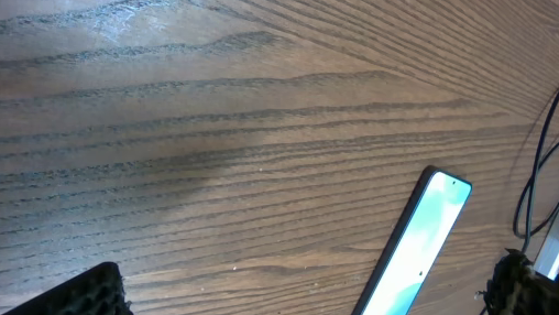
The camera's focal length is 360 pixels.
am i right that pixel (8, 108) is further from camera than pixel (438, 115)
(yes/no) Answer: No
Quick one: depth of pixel (447, 141) (m)? Answer: 0.269 m
i need the depth for pixel (344, 282)
In m, please. Answer: 0.262 m
Is pixel (52, 61) less than 0.05 m from the camera? (yes/no) Answer: No
Guess how far pixel (534, 249) is from the lens. In m, please. Answer: 0.523 m
